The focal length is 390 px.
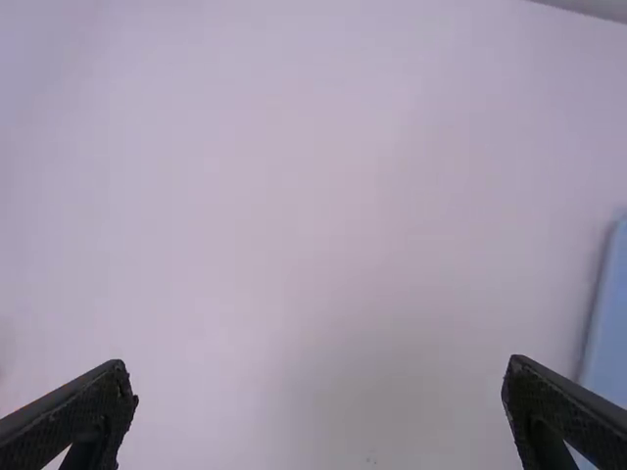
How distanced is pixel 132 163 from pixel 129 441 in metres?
0.18

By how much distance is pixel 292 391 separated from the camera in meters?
0.23

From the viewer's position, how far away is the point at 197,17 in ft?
1.00

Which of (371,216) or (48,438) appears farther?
(371,216)

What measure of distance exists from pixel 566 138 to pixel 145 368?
317 mm

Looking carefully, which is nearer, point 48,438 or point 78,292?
point 48,438

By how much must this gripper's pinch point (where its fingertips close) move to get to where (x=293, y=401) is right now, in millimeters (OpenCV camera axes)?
(-13, 62, 133)

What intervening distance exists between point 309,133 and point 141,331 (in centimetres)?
17.3

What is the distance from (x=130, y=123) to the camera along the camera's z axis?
281mm

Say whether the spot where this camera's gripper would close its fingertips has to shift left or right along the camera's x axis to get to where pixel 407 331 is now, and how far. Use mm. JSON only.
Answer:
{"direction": "right", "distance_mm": 56}

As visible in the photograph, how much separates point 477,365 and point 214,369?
159 mm

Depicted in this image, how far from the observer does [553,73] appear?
0.906 feet

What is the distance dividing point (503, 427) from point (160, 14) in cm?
38.2

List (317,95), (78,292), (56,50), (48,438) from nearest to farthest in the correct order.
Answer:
(48,438), (78,292), (317,95), (56,50)

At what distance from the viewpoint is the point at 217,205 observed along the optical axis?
262 millimetres

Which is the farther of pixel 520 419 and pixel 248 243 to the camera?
pixel 248 243

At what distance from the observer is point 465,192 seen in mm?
256

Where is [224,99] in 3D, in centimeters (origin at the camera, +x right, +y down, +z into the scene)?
(-6.6, -10.4, 28.3)

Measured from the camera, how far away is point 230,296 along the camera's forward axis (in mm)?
246

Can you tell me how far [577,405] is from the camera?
68 mm

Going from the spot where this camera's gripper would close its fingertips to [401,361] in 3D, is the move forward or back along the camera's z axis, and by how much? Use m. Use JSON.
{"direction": "forward", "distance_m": 0.135}

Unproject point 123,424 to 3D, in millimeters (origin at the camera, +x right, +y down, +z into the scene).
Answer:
(-46, 45, 92)

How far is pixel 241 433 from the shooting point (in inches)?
8.85

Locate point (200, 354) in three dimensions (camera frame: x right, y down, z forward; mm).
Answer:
(-71, 71, 237)

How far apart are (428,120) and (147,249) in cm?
21.3

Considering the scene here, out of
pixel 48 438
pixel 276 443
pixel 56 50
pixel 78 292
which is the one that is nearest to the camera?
pixel 48 438

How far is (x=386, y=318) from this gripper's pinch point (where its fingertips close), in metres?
0.15
